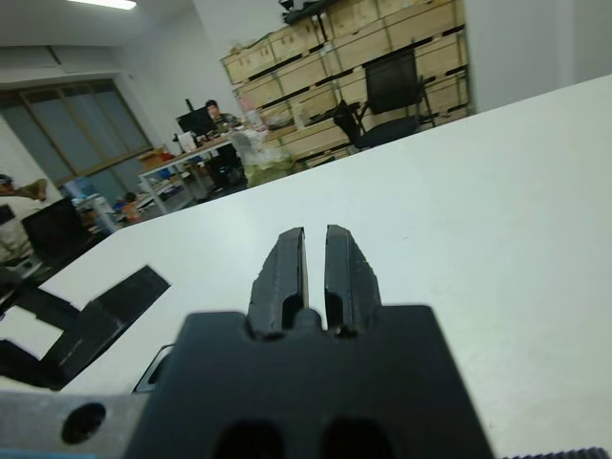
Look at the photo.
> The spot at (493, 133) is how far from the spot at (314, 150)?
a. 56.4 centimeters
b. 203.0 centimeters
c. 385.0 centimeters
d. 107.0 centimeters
b.
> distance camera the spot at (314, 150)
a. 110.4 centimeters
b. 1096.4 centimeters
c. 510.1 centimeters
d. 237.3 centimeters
d.
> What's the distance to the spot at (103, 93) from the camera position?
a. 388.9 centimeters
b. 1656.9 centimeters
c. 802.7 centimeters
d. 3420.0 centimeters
a.
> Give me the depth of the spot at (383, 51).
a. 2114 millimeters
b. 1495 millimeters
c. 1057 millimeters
a.
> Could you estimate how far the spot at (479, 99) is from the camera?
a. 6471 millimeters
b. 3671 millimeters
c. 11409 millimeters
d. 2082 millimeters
d.
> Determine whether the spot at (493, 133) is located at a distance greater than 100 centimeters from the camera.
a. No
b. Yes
a.
